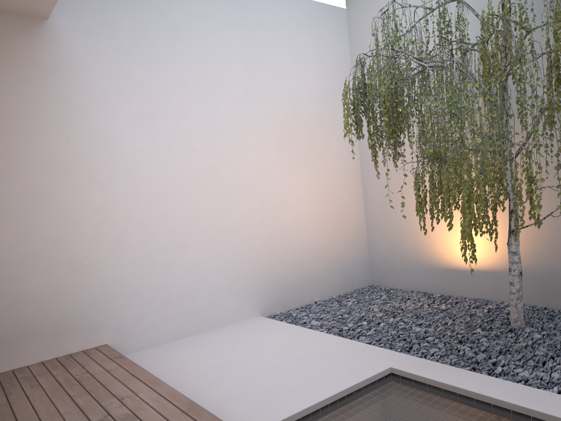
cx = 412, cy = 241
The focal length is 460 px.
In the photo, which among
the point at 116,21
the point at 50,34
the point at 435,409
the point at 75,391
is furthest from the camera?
the point at 116,21

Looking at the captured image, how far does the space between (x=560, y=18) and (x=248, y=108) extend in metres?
3.13

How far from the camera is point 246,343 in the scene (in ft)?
12.3

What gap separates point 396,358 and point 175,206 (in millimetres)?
2418

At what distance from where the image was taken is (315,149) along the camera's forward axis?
5.01 metres

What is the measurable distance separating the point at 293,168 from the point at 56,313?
236cm

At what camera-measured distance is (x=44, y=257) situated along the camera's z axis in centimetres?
336

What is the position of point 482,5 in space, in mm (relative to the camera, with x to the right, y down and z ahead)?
(594, -2074, 4042)

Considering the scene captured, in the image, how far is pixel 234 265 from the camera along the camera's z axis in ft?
14.4

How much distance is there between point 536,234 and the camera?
13.1 feet

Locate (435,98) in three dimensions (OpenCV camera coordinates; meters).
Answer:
(0.13, -0.86, 2.76)

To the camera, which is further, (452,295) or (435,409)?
(452,295)

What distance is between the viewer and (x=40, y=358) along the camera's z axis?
3365mm

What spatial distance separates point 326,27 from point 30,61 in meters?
2.73

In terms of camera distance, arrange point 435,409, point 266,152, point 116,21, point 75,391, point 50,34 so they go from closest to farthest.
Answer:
point 435,409 < point 75,391 < point 50,34 < point 116,21 < point 266,152

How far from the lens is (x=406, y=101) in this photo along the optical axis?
295 cm

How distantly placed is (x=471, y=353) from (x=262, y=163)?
2.85 m

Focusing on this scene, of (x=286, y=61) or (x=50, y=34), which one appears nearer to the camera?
(x=50, y=34)

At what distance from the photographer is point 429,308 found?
431cm

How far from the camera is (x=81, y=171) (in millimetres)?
3509

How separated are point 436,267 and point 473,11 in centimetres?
244

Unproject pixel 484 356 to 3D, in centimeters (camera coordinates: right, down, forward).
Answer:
(51, 76, 307)
